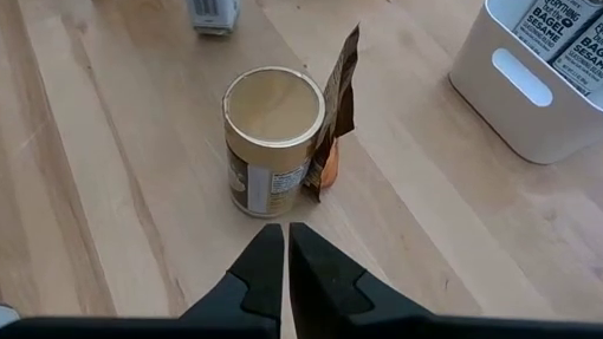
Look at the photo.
If you compare the tan-topped tub @ <273, 139> and the dark pouch @ <337, 92>, the one nearest the gripper jaws is the tan-topped tub.
